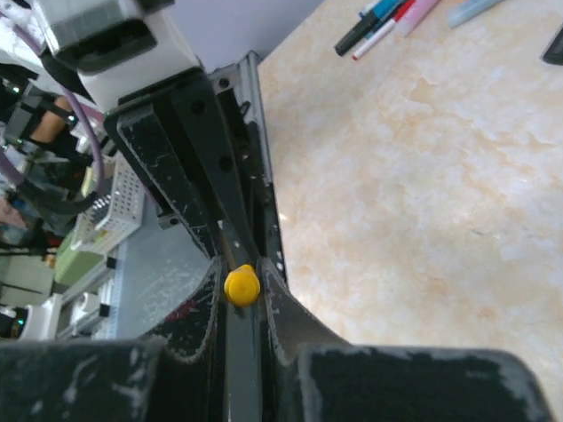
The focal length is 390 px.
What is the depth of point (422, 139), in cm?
42.6
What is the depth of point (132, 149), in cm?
19.4
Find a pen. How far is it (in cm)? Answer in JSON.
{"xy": [391, 24], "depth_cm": 51.4}
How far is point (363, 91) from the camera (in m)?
0.52
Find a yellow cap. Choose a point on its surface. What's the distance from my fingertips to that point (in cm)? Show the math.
Where the fingertips would meet: pixel (246, 264), depth ≈ 14.9 cm
Yellow cap: pixel (241, 282), depth ≈ 11.3 cm
Ahead = object depth − fingertip depth = 11.3 − 14.9 = -3.6 cm
Right of the fingertips ≈ 0.0 cm
Down from the fingertips ≈ 0.0 cm
Distance = √(ahead² + right² + down²) = √((-3.6)² + 0.0² + 0.0²) = 3.6 cm
